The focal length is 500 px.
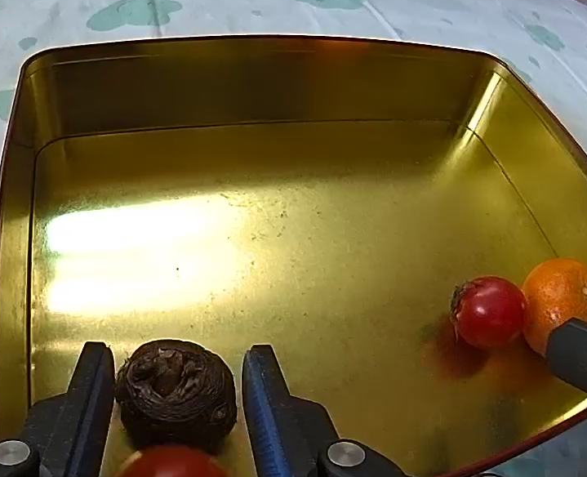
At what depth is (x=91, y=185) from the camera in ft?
0.638

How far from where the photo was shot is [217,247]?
190 mm

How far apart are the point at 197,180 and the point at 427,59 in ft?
0.424

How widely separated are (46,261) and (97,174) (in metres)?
0.048

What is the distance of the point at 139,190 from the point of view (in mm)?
199

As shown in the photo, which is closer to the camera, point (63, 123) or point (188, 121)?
point (63, 123)

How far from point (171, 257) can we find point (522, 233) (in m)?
0.170

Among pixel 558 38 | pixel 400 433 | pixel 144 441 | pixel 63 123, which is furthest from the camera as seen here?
pixel 558 38

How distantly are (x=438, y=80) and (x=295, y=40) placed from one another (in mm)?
84

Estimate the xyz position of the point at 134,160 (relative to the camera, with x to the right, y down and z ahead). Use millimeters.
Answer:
(-68, -34, 208)

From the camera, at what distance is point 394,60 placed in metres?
0.231

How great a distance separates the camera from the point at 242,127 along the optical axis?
234 mm

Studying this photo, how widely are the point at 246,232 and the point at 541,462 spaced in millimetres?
149

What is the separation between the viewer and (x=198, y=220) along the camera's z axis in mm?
196

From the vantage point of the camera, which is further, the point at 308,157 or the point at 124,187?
the point at 308,157

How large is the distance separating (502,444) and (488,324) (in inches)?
1.78

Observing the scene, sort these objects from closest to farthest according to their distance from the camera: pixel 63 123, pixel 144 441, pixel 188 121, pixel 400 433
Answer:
pixel 144 441, pixel 400 433, pixel 63 123, pixel 188 121

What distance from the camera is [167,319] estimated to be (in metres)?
0.166

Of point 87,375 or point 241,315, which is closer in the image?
point 87,375

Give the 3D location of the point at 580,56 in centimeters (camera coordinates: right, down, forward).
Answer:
(30.2, -17.5, 42.8)

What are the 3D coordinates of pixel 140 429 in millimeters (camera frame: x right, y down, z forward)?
(-42, 55, 131)

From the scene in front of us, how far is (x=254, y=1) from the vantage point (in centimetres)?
33.2

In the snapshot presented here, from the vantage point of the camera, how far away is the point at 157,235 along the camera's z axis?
187mm
